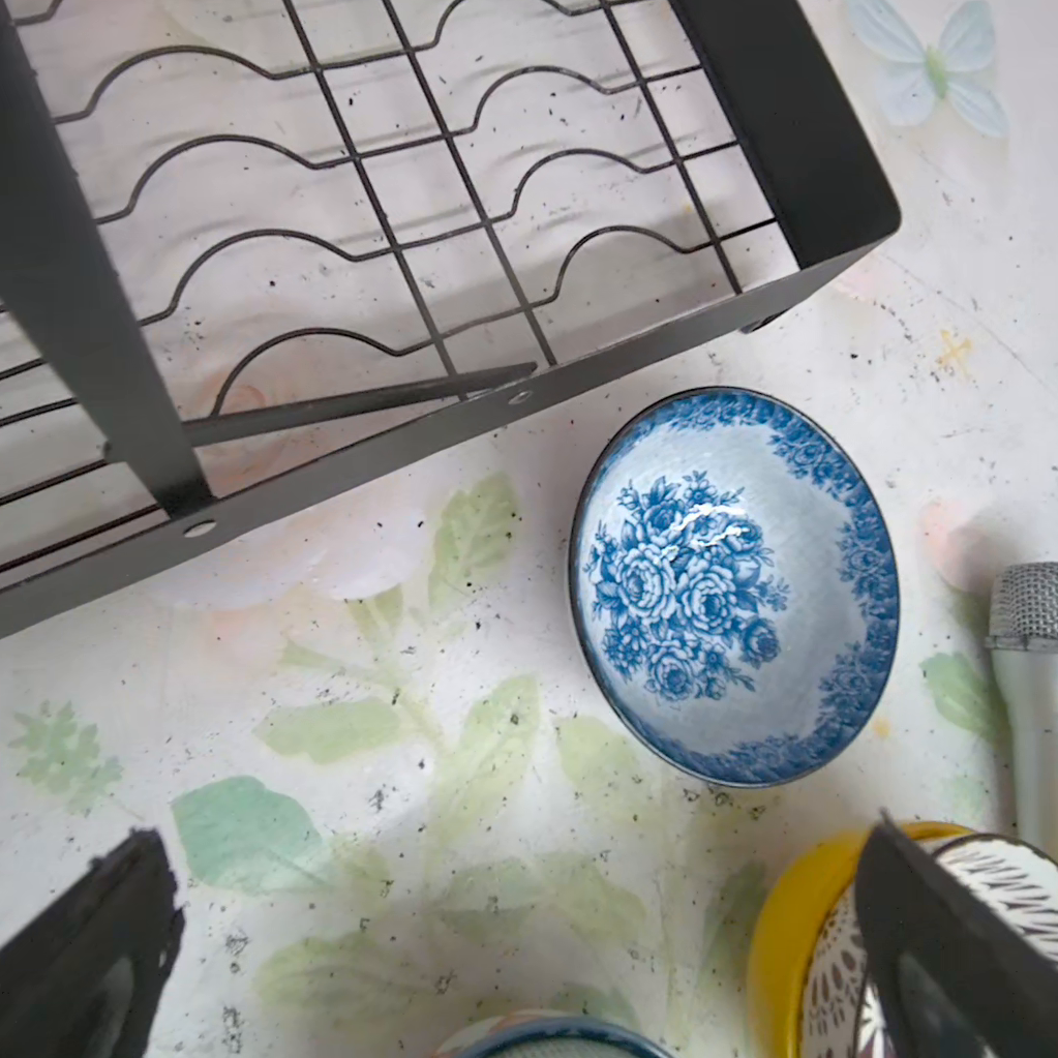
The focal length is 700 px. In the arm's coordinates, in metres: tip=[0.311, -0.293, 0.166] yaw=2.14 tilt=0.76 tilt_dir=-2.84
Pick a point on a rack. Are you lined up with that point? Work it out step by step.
Rack: at (8, 299)
Spot straight below the gripper: (400, 759)
Offset right in the picture ≈ -0.062 m
Offset up in the picture ≈ 0.062 m
Picture right, in the arm's axes = (cos(yaw), sin(yaw)) = (cos(2.14), sin(2.14)) = (-0.539, 0.842)
Picture up, in the arm's axes = (-sin(yaw), cos(yaw)) = (-0.842, -0.539)
Move = offset right × picture right + offset up × picture up = -0.062 × (-0.539, 0.842) + 0.062 × (-0.842, -0.539) = (-0.019, -0.086) m
Goal = tip + move = (0.311, -0.293) + (-0.019, -0.086) = (0.292, -0.379) m
Length of the move = √((-0.019)² + (-0.086)²) = 0.088 m
Lined up (within 0.02 m)? 0.088 ≥ 0.02, so no
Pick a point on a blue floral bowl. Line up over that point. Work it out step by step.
Blue floral bowl: at (732, 553)
Spot straight below the gripper: (400, 759)
Offset right in the picture ≈ 0.125 m
Offset up in the picture ≈ 0.068 m
Picture right, in the arm's axes = (cos(yaw), sin(yaw)) = (cos(2.14), sin(2.14)) = (-0.539, 0.842)
Picture up, in the arm's axes = (-sin(yaw), cos(yaw)) = (-0.842, -0.539)
Move = offset right × picture right + offset up × picture up = 0.125 × (-0.539, 0.842) + 0.068 × (-0.842, -0.539) = (-0.125, 0.069) m
Goal = tip + move = (0.311, -0.293) + (-0.125, 0.069) = (0.186, -0.224) m
Length of the move = √((-0.125)² + 0.069²) = 0.143 m
Lined up before the move (within 0.02 m)? 0.143 ≥ 0.02, so no
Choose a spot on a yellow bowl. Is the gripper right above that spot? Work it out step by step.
Yellow bowl: at (808, 889)
Spot straight below the gripper: (400, 759)
Offset right in the picture ≈ 0.125 m
Offset up in the picture ≈ -0.036 m
Picture right, in the arm's axes = (cos(yaw), sin(yaw)) = (cos(2.14), sin(2.14)) = (-0.539, 0.842)
Picture up, in the arm's axes = (-sin(yaw), cos(yaw)) = (-0.842, -0.539)
Move = offset right × picture right + offset up × picture up = 0.125 × (-0.539, 0.842) + (-0.036) × (-0.842, -0.539) = (-0.037, 0.125) m
Goal = tip + move = (0.311, -0.293) + (-0.037, 0.125) = (0.274, -0.168) m
Length of the move = √((-0.037)² + 0.125²) = 0.130 m
Lined up (within 0.02 m)? 0.130 ≥ 0.02, so no
